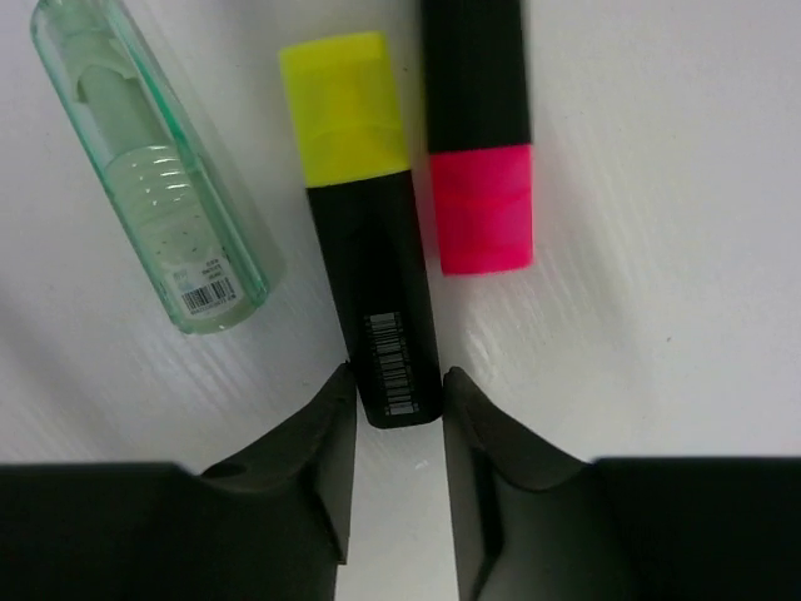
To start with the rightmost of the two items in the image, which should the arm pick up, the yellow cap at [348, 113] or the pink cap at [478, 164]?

The pink cap.

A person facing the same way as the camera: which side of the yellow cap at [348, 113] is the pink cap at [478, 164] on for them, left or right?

Right.

